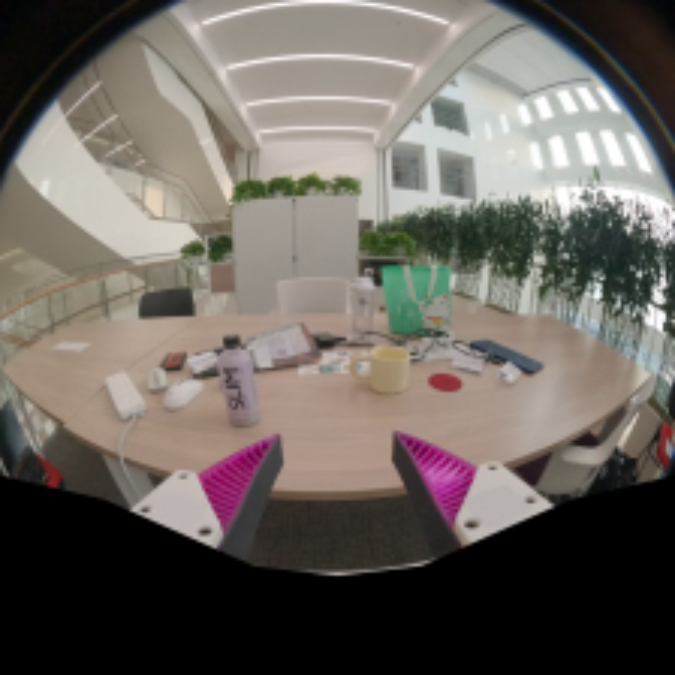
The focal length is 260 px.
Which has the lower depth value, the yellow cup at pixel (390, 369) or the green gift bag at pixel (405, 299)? The yellow cup
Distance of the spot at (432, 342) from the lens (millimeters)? About 856 mm
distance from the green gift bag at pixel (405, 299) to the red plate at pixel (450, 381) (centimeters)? About 40.3 cm
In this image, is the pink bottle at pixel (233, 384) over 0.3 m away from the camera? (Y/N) Y
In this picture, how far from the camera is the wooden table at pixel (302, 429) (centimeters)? About 46.2 cm
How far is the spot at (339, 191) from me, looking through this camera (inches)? About 117.0 in
